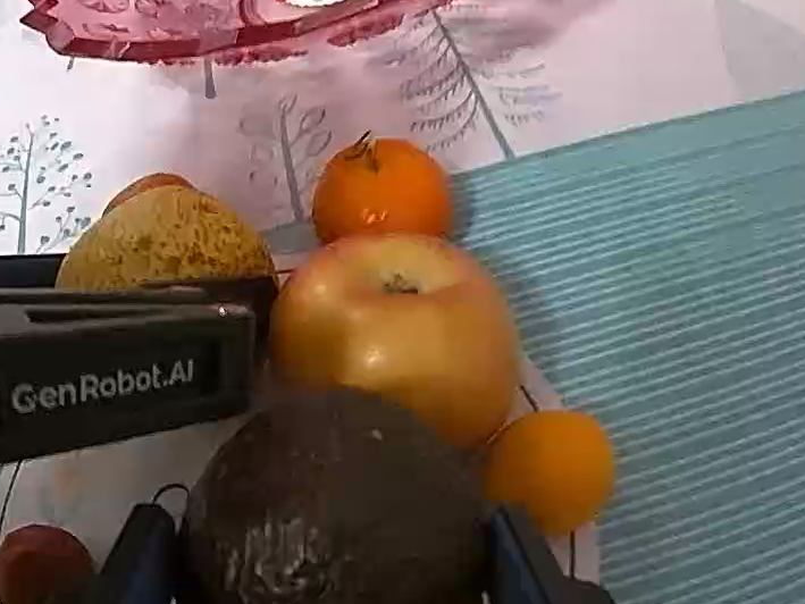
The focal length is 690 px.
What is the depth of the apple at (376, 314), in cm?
17.0
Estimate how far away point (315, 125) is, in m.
0.28
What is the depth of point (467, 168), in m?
0.24
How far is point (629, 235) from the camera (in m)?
0.21
